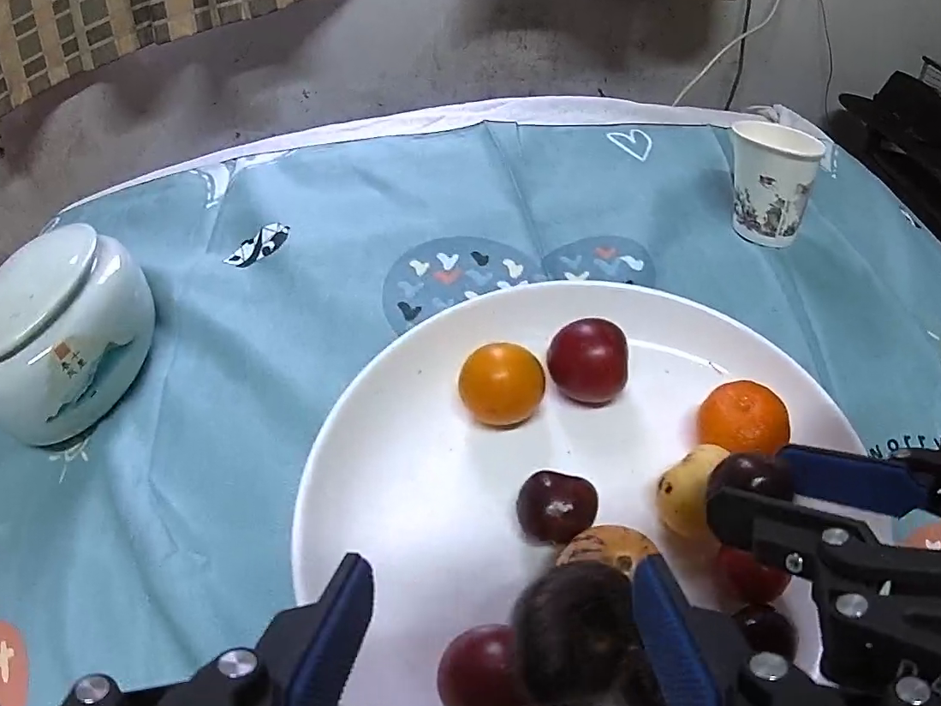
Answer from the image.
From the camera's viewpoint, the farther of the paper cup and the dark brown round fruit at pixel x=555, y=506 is the paper cup.
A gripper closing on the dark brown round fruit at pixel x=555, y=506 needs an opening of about 3 cm.
